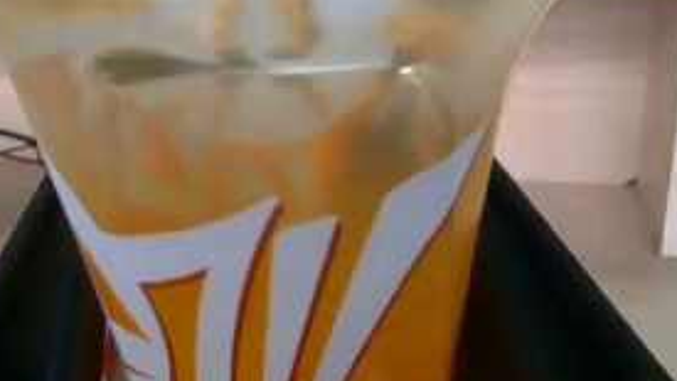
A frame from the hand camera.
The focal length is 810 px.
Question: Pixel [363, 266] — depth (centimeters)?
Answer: 8.4

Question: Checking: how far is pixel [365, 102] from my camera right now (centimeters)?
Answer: 7.5

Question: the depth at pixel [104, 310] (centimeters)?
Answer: 8.6

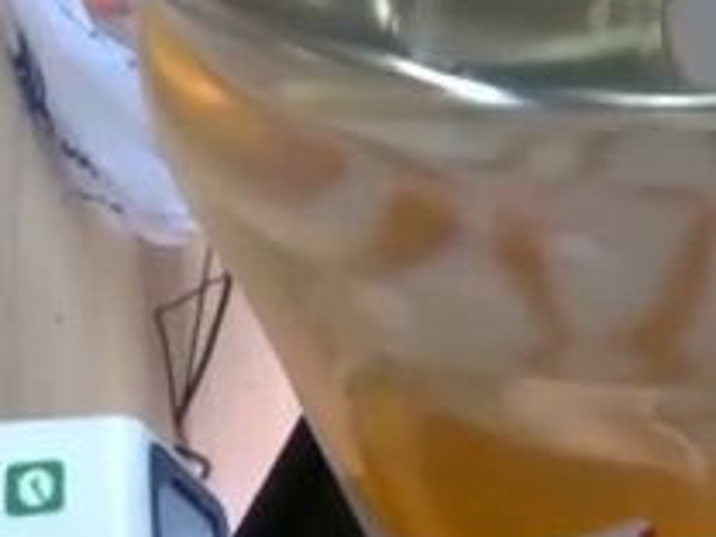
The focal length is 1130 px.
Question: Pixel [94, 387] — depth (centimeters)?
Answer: 58.5

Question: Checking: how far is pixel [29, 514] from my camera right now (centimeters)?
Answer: 37.2

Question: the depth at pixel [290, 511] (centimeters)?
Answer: 9.5

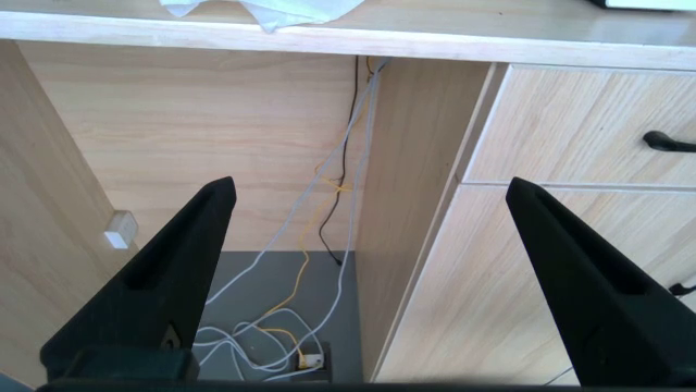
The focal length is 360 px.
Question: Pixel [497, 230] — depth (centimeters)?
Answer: 41.1

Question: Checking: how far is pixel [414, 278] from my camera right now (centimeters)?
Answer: 50.9

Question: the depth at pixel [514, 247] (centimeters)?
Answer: 43.5

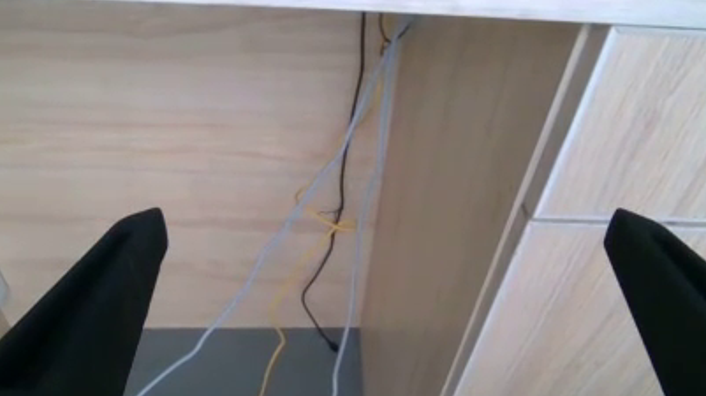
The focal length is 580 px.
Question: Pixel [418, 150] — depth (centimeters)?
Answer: 67.5

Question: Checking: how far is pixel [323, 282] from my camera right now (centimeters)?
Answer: 109.3

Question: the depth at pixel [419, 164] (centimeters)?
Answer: 66.3

